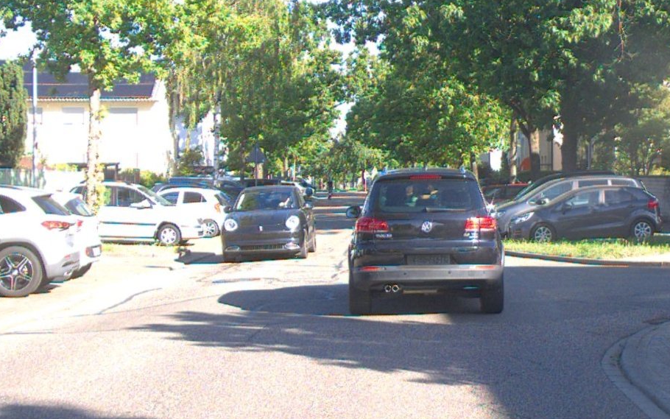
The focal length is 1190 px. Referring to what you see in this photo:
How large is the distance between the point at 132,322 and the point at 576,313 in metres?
5.21

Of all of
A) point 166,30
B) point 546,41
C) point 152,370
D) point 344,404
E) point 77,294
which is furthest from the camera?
point 546,41

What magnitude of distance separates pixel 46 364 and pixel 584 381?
15.5ft

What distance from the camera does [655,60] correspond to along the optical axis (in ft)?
109

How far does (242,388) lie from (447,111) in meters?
63.2

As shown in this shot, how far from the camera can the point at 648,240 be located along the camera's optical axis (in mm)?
27952

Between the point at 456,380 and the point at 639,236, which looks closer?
the point at 456,380

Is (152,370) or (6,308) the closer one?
(152,370)

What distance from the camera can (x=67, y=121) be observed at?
248 ft

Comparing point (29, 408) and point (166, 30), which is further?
point (166, 30)

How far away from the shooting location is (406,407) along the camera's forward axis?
8241 mm

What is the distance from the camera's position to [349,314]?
1395 cm

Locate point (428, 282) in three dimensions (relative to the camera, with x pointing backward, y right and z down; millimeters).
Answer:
(-12913, 1023, 754)

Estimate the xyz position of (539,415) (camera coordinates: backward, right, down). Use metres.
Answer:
(-7.92, 1.37, 1.32)

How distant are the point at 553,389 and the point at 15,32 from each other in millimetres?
21449

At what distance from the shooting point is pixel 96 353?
1147 cm

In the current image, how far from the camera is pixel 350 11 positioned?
40.2m

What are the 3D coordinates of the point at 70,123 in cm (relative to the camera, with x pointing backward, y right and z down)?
(-7560, -1637, -511)

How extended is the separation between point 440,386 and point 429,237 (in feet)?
13.3

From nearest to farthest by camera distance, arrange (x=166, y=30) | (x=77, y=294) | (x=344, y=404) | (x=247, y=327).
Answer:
(x=344, y=404), (x=247, y=327), (x=77, y=294), (x=166, y=30)

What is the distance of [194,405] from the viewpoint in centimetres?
845

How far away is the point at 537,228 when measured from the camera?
30.1 metres

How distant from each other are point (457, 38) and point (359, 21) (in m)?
4.02
